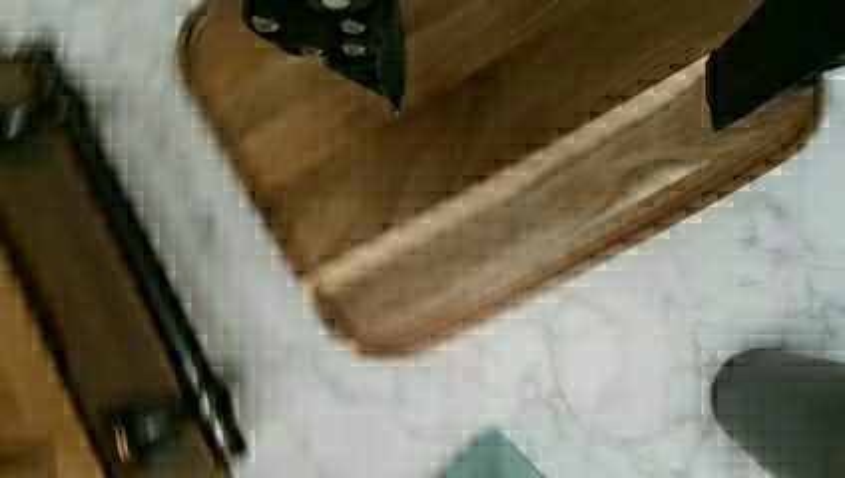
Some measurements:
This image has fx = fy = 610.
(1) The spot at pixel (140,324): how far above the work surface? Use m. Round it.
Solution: 0.06 meters
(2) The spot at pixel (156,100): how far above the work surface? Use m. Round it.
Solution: 0.00 meters
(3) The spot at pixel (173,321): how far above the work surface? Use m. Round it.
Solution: 0.08 meters
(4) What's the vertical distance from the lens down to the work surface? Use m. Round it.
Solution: 0.44 meters
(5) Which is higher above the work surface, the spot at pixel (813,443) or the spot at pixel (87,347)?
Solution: The spot at pixel (813,443)
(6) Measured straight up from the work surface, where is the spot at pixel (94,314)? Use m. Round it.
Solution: 0.08 meters
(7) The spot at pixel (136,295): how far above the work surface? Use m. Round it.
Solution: 0.07 meters
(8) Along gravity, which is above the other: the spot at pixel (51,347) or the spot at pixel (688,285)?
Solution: The spot at pixel (51,347)
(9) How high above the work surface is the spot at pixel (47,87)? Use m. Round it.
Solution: 0.06 meters
